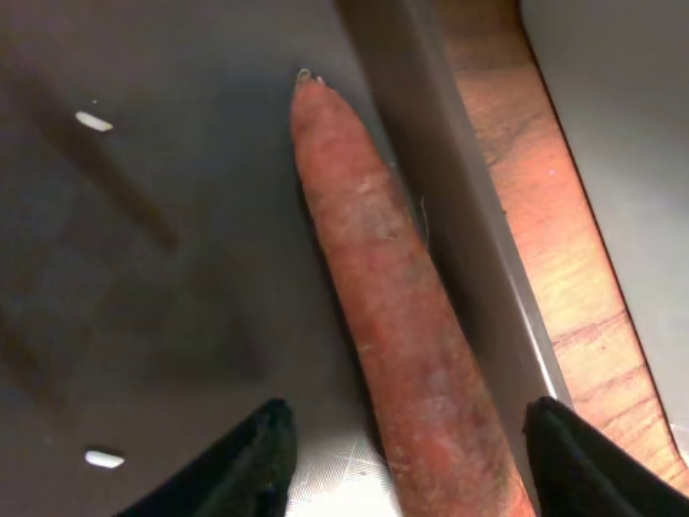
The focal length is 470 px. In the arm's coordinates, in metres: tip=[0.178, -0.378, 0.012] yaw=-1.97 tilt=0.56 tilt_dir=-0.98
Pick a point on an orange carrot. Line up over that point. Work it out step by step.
Orange carrot: pixel (442, 437)
Going straight down, the gripper lands at: (402, 424)
Offset right in the image ≈ 0.006 m
Offset up in the image ≈ -0.001 m
Image right, in the arm's axes = (cos(yaw), sin(yaw)) = (cos(-1.97), sin(-1.97)) = (-0.389, -0.921)
Image up, in the arm's axes = (-sin(yaw), cos(yaw)) = (0.921, -0.389)
Move = offset right × image right + offset up × image up = 0.006 × (-0.389, -0.921) + (-0.001) × (0.921, -0.389) = (-0.003, -0.005) m
Goal = tip + move = (0.178, -0.378) + (-0.003, -0.005) = (0.175, -0.383) m
Length of the move = √((-0.003)² + (-0.005)²) = 0.006 m
Lined up before the move (within 0.02 m)? 0.006 < 0.02, so yes
